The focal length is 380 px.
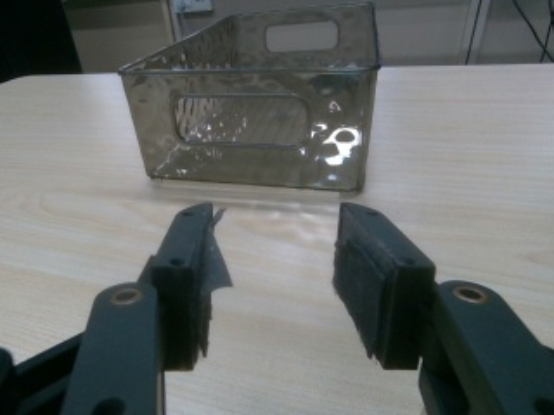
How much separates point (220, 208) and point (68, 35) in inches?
52.55

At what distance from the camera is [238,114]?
22.8 cm

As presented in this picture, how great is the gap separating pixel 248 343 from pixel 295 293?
33 mm

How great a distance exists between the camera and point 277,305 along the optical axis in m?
0.168

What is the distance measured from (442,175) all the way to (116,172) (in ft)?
0.751

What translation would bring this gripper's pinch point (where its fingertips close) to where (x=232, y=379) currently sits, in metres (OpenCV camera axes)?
(-0.015, 0.058, 0.027)

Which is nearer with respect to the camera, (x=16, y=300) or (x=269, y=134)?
(x=16, y=300)

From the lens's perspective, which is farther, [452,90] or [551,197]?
[452,90]

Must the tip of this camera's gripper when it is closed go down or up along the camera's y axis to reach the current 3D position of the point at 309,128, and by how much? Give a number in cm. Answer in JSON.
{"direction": "up", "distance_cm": 5.3}

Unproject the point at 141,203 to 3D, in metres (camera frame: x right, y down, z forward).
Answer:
(-0.090, -0.003, 0.241)

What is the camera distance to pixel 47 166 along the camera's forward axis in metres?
0.291

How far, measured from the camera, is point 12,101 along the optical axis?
459mm

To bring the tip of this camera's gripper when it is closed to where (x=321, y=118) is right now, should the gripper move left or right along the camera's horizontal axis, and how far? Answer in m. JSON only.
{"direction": "right", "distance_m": 0.027}

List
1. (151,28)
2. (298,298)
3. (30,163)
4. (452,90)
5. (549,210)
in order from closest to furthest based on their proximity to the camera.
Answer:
(298,298)
(549,210)
(30,163)
(452,90)
(151,28)

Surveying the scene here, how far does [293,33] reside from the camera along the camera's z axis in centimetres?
153.5

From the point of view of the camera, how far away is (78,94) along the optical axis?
0.458m

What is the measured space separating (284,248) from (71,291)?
0.358 ft

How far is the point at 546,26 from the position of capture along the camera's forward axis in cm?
134.7

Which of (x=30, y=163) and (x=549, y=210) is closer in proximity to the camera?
(x=549, y=210)

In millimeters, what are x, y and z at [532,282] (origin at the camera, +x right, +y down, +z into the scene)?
(111, 33, 175)

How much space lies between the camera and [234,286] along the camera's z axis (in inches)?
7.02

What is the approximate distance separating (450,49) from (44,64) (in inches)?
59.55

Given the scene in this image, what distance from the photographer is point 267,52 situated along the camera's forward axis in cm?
43.1

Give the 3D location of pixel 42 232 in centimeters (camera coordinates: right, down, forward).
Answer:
(-14.4, 1.5, 21.7)

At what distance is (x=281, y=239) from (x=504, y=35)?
1564 mm

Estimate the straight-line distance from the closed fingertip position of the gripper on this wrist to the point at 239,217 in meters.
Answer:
0.112

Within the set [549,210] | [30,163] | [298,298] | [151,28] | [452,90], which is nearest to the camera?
[298,298]
